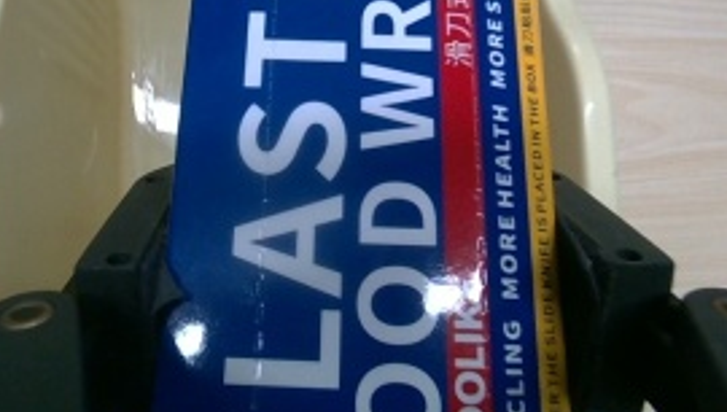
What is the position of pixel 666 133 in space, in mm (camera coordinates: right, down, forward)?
(171, -42, 353)

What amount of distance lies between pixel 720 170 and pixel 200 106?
360 millimetres

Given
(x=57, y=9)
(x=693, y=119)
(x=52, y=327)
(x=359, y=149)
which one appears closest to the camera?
(x=52, y=327)

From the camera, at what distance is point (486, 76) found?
3.54 inches

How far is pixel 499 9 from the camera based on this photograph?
9.3cm

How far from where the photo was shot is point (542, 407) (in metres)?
0.081

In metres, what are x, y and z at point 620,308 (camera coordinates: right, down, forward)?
(0.032, 0.013, 0.079)

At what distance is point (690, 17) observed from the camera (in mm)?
356

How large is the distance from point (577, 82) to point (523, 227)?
0.299ft

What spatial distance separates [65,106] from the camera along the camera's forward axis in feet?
0.610

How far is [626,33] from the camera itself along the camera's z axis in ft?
1.134

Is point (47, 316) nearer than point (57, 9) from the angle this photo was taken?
Yes

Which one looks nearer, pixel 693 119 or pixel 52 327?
pixel 52 327

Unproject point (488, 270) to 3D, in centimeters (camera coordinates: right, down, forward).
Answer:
(1.7, 0.9, 8.4)

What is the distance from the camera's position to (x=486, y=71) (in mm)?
90

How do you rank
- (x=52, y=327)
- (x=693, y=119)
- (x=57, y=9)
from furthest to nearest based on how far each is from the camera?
1. (x=693, y=119)
2. (x=57, y=9)
3. (x=52, y=327)

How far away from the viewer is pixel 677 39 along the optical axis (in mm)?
354

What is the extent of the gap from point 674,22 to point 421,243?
338 mm

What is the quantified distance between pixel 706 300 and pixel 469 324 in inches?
1.09

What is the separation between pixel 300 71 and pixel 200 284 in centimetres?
3.4

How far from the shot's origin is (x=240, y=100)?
0.084m

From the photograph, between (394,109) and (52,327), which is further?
(394,109)
